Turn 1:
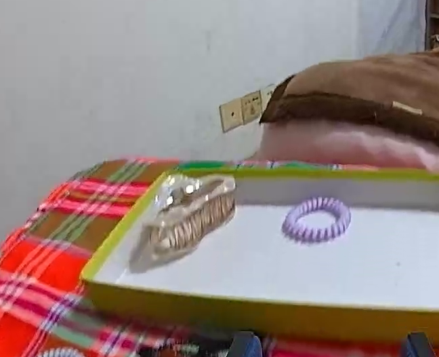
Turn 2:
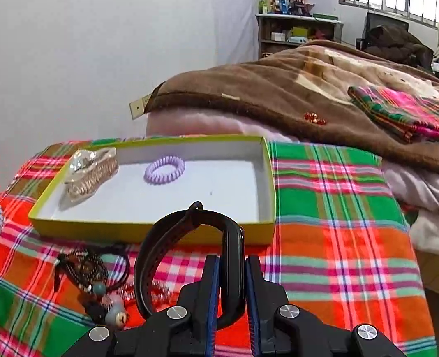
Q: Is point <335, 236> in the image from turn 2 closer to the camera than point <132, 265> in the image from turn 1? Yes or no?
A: yes
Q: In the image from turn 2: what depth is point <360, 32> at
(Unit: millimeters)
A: 1856 millimetres
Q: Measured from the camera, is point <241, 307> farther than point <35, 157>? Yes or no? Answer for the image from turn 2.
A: no
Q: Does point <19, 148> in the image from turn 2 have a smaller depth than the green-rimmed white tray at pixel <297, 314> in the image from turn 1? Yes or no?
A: no
